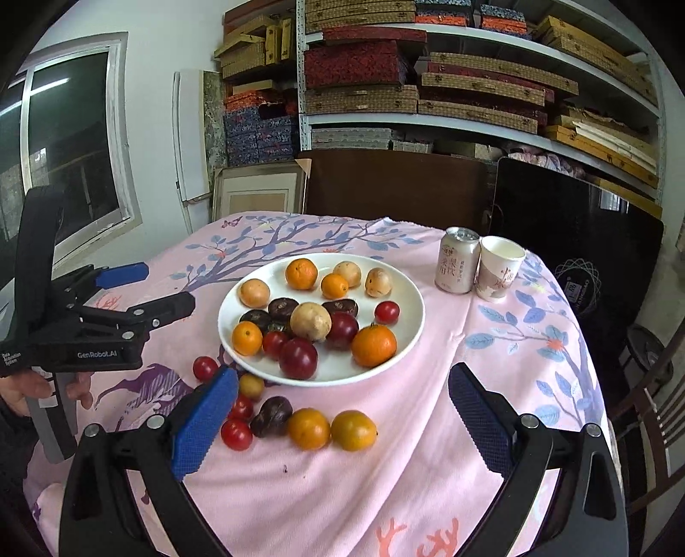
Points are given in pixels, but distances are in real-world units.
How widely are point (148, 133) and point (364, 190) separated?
3.978ft

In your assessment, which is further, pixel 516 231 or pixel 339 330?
pixel 516 231

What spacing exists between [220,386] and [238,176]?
1.52 meters

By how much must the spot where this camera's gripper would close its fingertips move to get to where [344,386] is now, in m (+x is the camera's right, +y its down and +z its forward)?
(-0.001, 0.061, 0.131)

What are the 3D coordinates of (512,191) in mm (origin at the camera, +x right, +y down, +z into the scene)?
(662, -394, 828)

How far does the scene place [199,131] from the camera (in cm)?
118.4

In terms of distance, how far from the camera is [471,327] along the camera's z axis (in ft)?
1.05

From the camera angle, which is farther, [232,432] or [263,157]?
[263,157]

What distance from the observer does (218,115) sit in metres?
1.25

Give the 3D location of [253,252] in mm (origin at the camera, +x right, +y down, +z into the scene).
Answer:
(-187, -81, 516)

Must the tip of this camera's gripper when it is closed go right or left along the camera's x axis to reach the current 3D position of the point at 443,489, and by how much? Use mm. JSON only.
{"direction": "right", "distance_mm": 79}

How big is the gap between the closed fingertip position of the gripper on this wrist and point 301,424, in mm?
101

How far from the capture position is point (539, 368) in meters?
0.23

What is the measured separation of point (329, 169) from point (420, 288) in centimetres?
98.7

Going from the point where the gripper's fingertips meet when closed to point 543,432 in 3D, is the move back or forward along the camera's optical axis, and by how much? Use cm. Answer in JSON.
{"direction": "back", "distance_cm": 7.3}

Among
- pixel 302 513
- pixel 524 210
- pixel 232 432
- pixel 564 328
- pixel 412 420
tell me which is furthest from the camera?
pixel 524 210

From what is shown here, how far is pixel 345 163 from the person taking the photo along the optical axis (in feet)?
3.73

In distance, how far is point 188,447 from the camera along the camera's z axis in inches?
2.44

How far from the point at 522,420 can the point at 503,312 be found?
1.062 ft

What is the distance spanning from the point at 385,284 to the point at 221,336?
22.1 cm

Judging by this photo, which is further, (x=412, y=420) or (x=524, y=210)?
(x=524, y=210)

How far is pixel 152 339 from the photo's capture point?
30.9 centimetres

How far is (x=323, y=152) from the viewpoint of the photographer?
115.1cm

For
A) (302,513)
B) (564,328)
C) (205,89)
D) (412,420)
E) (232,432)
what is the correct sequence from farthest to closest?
(205,89)
(564,328)
(412,420)
(232,432)
(302,513)

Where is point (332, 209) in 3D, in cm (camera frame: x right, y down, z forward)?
(-6.0, -40.5, 125.6)

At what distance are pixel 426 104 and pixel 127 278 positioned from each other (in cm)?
117.4

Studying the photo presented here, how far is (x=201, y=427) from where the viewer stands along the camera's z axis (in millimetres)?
73
